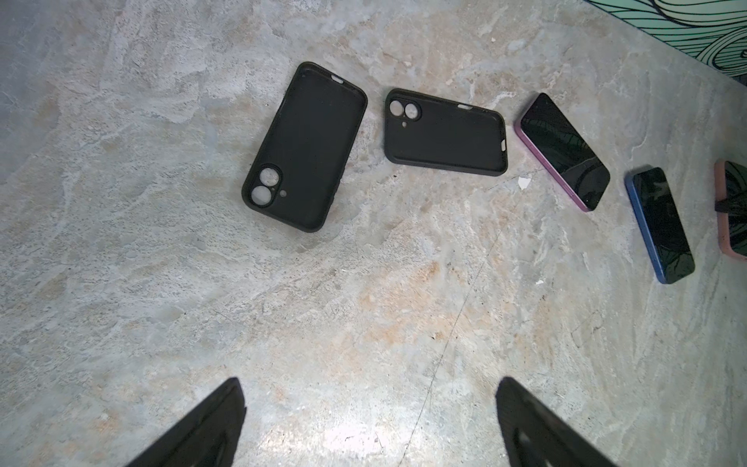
If a plan requires the purple-edged phone to be left of the gripper in the camera view, is that requirement met? no
If the photo were mistakenly rotated 180 degrees and then flipped top-to-bottom, which side of centre would the purple-edged phone be on, left or right? left
